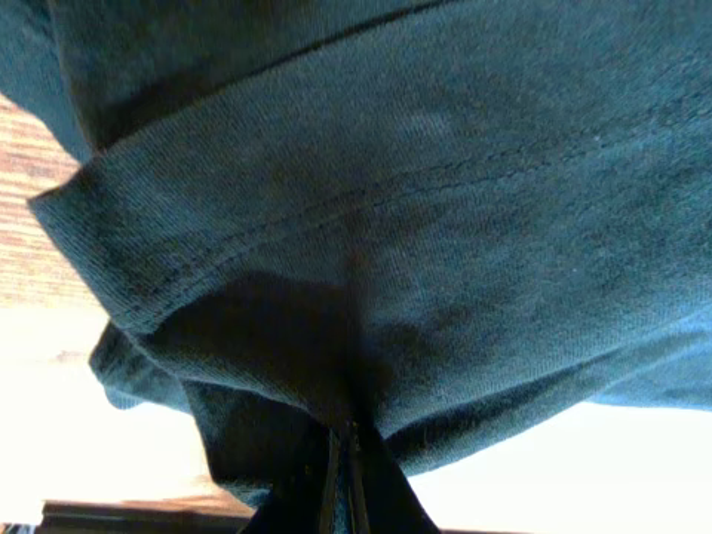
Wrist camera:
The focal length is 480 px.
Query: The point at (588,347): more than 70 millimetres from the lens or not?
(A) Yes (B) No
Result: A
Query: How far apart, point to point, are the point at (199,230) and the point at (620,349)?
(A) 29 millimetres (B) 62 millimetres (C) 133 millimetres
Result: C
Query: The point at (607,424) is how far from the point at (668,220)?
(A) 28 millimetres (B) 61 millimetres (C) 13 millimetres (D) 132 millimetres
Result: D
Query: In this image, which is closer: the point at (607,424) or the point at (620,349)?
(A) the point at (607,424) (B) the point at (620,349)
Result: B
